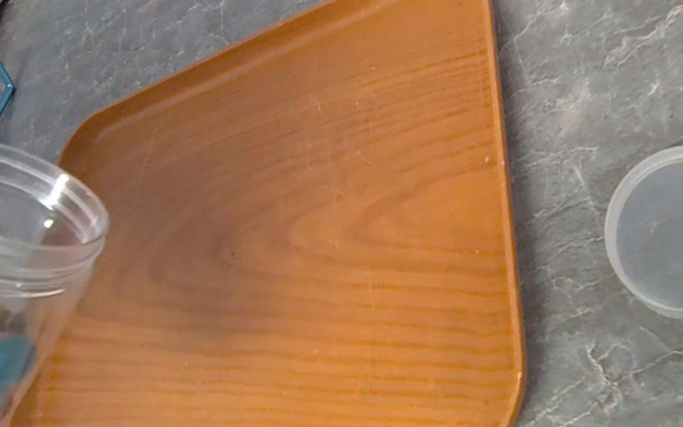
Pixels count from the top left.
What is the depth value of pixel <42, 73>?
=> 0.528m
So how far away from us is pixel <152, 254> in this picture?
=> 0.365m
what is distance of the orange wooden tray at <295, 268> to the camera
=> 0.293m
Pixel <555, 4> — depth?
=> 0.248m
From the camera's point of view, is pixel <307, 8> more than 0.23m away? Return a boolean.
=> true
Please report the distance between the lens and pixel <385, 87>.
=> 0.293m
